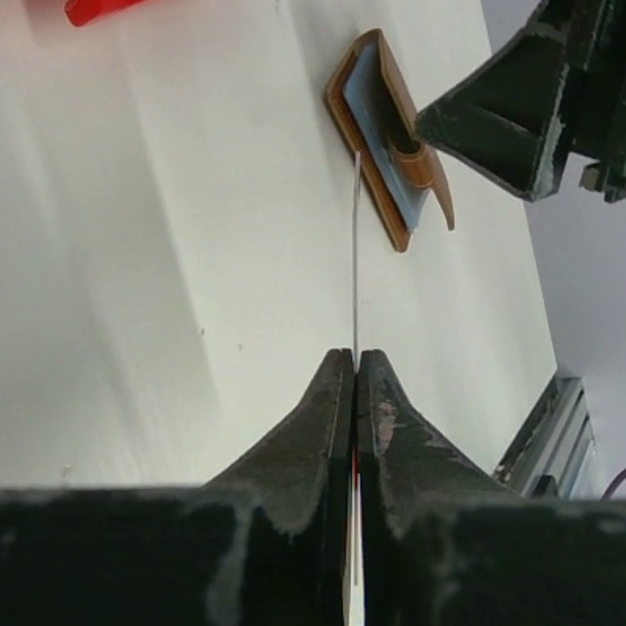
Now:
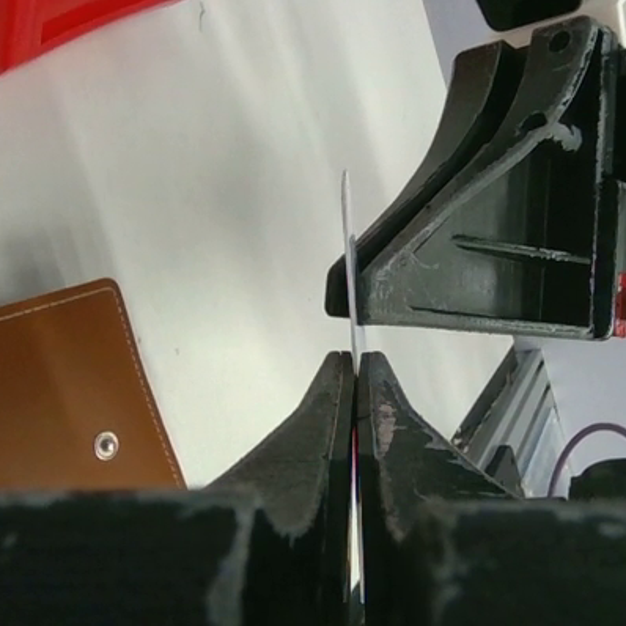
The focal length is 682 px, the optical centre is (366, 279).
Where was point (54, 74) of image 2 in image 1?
[131, 38]
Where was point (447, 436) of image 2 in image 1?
[491, 462]
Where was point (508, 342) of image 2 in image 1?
[551, 366]
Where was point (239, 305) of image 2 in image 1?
[300, 304]
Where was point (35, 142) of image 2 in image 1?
[108, 107]
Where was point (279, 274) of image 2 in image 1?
[339, 275]
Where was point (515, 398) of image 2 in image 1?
[556, 428]
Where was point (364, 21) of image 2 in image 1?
[429, 24]
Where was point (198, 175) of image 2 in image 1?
[267, 162]
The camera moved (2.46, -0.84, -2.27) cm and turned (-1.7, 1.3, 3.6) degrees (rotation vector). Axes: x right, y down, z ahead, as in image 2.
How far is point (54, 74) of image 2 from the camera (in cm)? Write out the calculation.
In image 1: (131, 38)
Lens distortion: small
With the camera's turn undone = (131, 38) rotated by (1.7, -1.3, -3.6) degrees = (95, 29)
Shift in y = 29 − 74 = -45 px
Pixels from centre = 29 − 279 = -250 px
Depth = (focal length × move down − pixels from centre × move ahead) ÷ shift = (682 × (-0.84) − (-250) × (-2.27)) ÷ (-45) = (-572.88 − 567.5) ÷ (-45) = -1140.38 ÷ (-45) = 25.3 cm
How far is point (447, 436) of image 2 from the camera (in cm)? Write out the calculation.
In image 1: (491, 462)
Lens distortion: small
With the camera's turn undone = (491, 462) rotated by (1.7, -1.3, -3.6) degrees = (485, 432)
Shift in x = 485 − 447 = 38 px
Pixels from centre = 485 − 366 = 119 px
Depth = (focal length × move right − pixels from centre × move ahead) ÷ shift = (682 × 2.46 − 119 × (-2.27)) ÷ 38 = (1677.72 − (-270.13)) ÷ 38 = 1947.85 ÷ 38 = 51.3 cm
